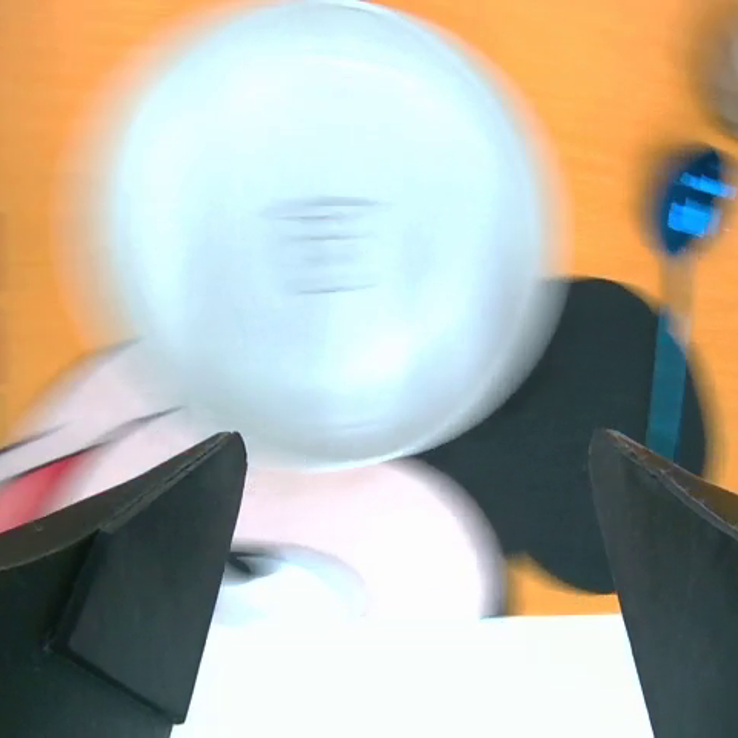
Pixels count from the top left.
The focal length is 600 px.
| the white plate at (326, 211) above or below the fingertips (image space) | Above |
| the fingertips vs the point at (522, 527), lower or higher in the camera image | Higher |
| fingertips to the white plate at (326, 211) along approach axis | 14.3 cm |
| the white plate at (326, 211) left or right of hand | Left |
